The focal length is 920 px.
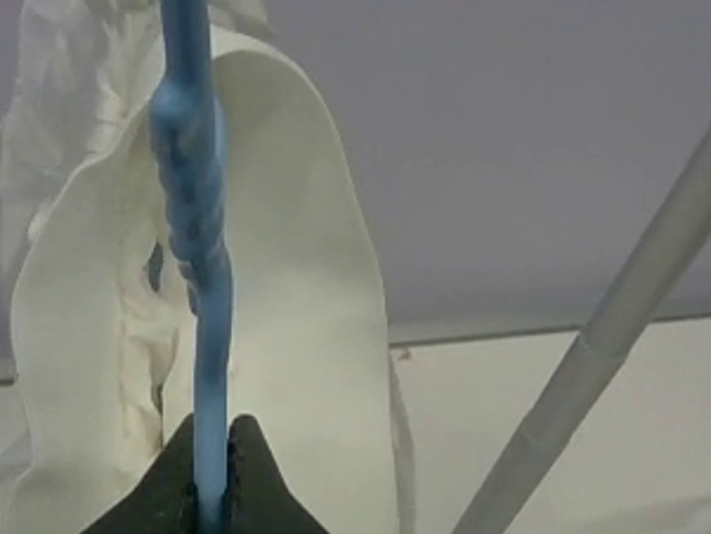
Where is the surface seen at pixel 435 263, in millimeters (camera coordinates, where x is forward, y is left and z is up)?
(773, -65, 2)

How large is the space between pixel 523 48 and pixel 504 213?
0.160 meters

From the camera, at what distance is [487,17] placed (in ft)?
1.972

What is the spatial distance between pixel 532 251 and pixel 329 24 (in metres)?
0.316

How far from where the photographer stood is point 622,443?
0.776 meters

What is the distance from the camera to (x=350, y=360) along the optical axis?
19.7 centimetres

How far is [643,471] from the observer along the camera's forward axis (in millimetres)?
759

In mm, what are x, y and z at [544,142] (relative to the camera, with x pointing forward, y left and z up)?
(704, -138, 91)

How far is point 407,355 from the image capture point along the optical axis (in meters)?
0.787

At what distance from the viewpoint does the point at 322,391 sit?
19.5cm

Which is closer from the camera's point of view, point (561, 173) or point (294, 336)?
point (294, 336)

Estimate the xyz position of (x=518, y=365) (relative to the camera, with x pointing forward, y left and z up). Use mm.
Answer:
(809, -139, -85)

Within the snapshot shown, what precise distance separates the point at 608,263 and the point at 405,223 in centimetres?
22.7

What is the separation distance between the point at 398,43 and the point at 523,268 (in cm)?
28.5

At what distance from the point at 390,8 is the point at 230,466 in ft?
1.618

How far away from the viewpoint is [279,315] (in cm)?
19.5

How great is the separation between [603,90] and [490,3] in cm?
13.3

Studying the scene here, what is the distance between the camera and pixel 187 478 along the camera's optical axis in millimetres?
111

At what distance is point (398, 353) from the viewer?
2.585ft
